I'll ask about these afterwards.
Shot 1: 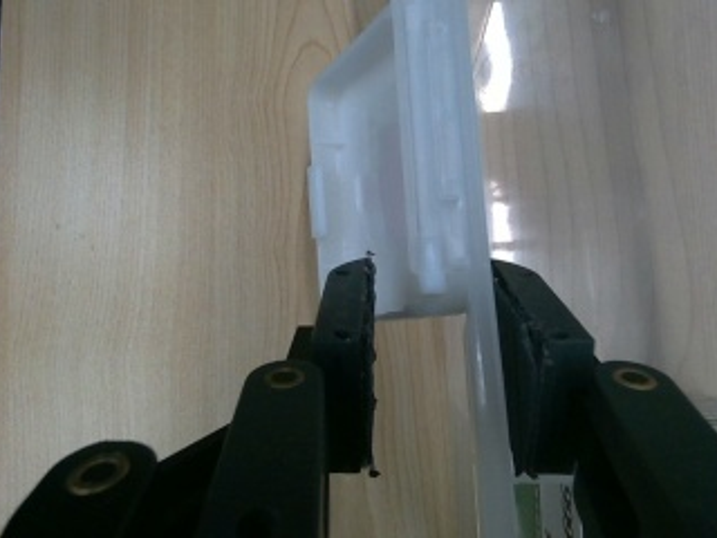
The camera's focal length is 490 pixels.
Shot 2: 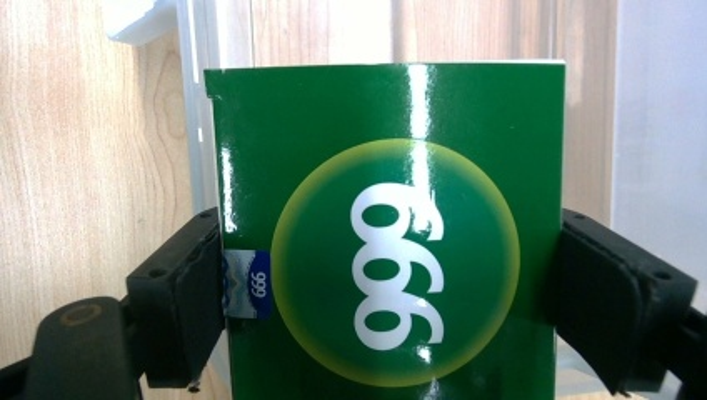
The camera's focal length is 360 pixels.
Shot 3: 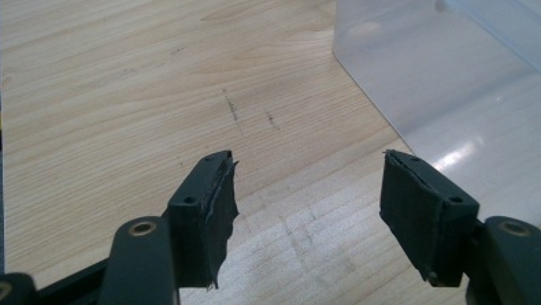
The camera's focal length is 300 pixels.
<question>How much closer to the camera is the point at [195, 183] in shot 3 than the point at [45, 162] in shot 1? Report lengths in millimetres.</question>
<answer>116mm</answer>
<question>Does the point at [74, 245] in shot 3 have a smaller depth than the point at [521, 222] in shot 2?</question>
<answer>No</answer>
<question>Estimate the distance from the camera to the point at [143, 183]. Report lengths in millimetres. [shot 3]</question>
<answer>~183mm</answer>
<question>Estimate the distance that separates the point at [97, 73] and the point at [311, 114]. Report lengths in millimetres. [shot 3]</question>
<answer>~166mm</answer>
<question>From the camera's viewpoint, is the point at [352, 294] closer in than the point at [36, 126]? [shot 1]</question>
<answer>Yes</answer>
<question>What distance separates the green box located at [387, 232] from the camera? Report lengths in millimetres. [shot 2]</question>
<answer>~71mm</answer>
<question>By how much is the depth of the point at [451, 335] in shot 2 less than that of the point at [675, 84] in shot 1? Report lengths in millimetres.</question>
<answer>106mm</answer>
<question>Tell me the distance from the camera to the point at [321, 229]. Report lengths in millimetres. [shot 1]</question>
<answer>~169mm</answer>
